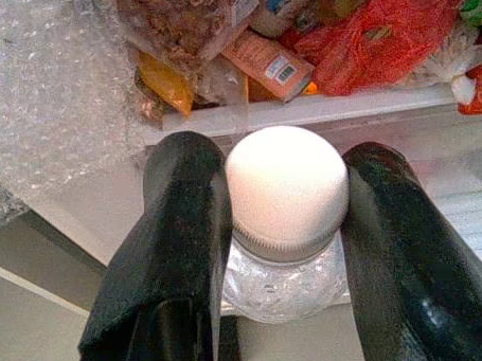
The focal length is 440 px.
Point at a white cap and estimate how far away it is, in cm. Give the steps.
Pixel: (287, 176)
Endpoints: (279, 126), (299, 260)
Size in pixels = √((299 − 279)² + (260 − 126)²) = 135 px
True size ≈ 2.8 cm
Distance from the camera = focal length × true size / size in pixels = 440 × 2.8 / 135 = 9.1 cm
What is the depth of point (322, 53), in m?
0.466
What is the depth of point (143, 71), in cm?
43.6
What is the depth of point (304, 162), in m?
0.089
